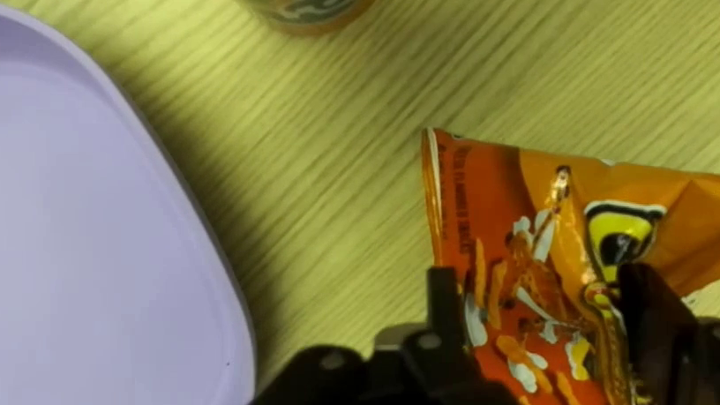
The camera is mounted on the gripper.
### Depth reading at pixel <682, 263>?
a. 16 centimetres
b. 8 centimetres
a

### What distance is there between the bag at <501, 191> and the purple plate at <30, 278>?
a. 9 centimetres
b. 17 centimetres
b

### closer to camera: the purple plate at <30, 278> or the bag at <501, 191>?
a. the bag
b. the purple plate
a

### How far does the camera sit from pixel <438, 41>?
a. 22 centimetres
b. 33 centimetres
a

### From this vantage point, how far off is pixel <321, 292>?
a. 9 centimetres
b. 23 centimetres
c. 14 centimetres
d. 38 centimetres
b

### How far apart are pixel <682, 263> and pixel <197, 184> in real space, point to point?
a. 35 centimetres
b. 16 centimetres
b

